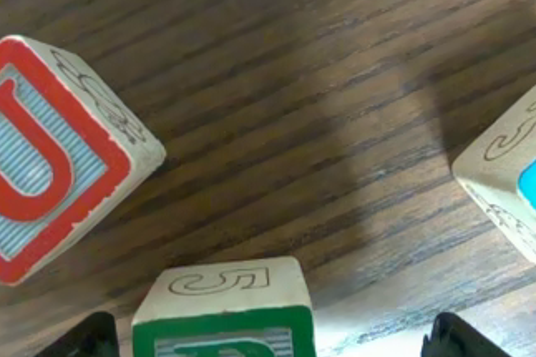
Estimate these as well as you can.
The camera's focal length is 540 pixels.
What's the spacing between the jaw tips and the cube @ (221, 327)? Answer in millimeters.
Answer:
12 mm
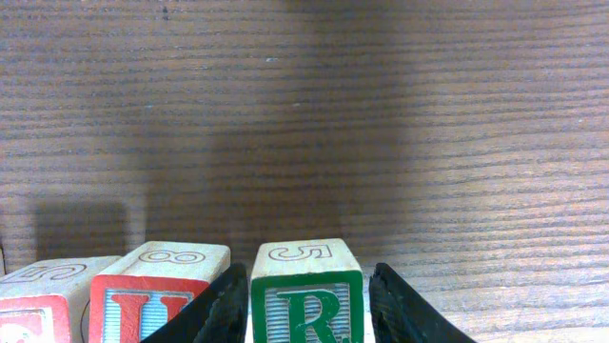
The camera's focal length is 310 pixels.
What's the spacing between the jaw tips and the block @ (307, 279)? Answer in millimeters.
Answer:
17 mm
